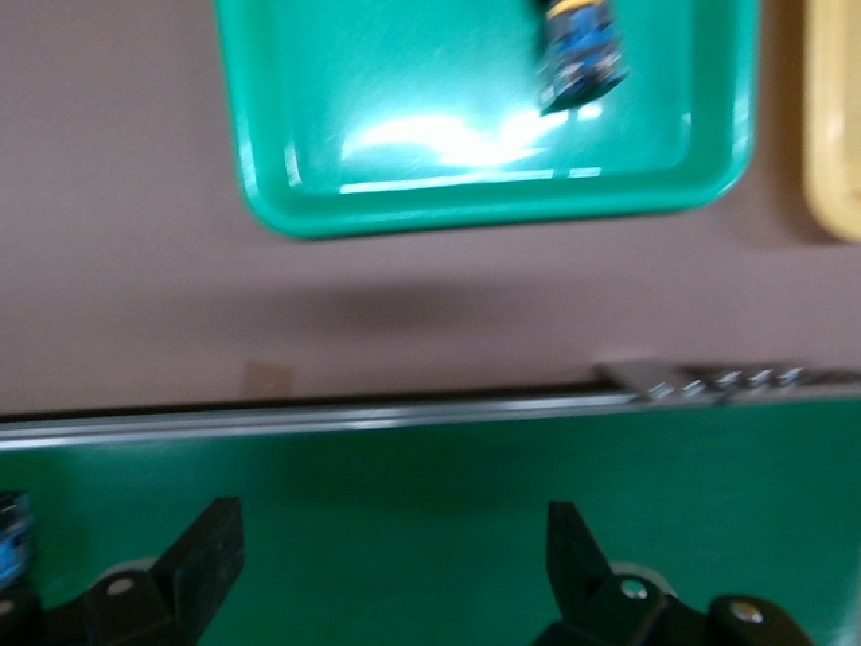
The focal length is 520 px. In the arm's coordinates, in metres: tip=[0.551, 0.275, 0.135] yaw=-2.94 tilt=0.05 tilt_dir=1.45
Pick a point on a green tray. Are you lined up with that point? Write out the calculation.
Green tray: at (386, 115)
Going straight down, the gripper lands at: (410, 431)
Gap right in the picture ≈ -0.013 m
Gap up in the picture ≈ 0.151 m
Picture right, in the arm's axes = (cos(yaw), sin(yaw)) = (cos(-2.94), sin(-2.94)) = (-0.980, -0.200)
Picture up, in the arm's axes = (-sin(yaw), cos(yaw)) = (0.200, -0.980)
Move = gap right × picture right + gap up × picture up = -0.013 × (-0.980, -0.200) + 0.151 × (0.200, -0.980) = (0.043, -0.145) m
New position = tip + move = (0.551, 0.275) + (0.043, -0.145) = (0.594, 0.130) m
Distance to move = √(0.043² + (-0.145)²) = 0.151 m
Lined up (within 0.02 m)? 0.151 ≥ 0.02, so no
